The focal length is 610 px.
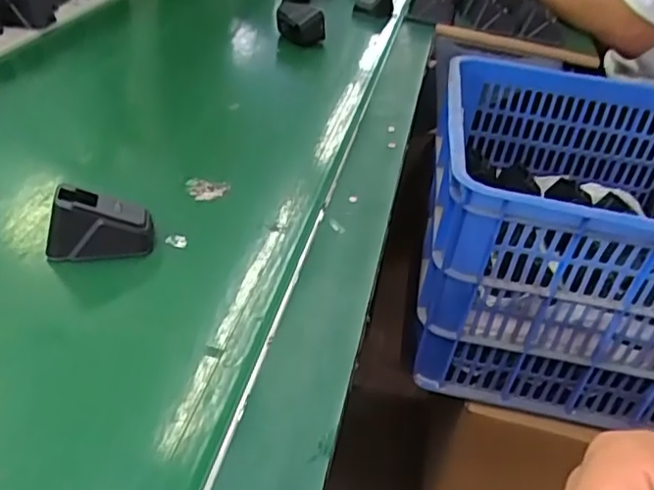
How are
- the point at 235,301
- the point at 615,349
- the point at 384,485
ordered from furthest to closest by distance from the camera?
the point at 384,485 → the point at 615,349 → the point at 235,301

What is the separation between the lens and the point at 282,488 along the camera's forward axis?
0.952 ft

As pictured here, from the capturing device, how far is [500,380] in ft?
2.471

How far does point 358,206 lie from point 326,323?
130mm

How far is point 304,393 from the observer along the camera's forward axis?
0.340 meters

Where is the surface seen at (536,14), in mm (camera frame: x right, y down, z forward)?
(301, -331, 879)

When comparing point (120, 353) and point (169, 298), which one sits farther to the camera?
point (169, 298)

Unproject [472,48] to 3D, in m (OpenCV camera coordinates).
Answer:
(0.207, -0.280, 0.874)

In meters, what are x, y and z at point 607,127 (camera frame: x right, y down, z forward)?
(0.407, -0.170, 0.889)

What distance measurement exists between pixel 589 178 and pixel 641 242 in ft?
1.199

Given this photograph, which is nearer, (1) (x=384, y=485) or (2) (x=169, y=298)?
(2) (x=169, y=298)

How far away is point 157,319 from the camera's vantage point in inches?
15.15

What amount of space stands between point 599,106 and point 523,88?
0.362ft

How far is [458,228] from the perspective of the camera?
2.078ft

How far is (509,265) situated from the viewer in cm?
65.4

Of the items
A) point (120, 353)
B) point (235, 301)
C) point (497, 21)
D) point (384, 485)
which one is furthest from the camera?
point (384, 485)

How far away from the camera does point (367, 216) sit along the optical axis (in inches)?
18.96

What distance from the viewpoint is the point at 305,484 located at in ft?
0.964

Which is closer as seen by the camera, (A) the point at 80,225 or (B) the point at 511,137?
(A) the point at 80,225

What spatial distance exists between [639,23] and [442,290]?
1.698 ft

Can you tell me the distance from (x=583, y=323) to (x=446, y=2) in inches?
19.83

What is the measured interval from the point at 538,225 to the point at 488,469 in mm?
373

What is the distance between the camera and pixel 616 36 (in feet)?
2.912
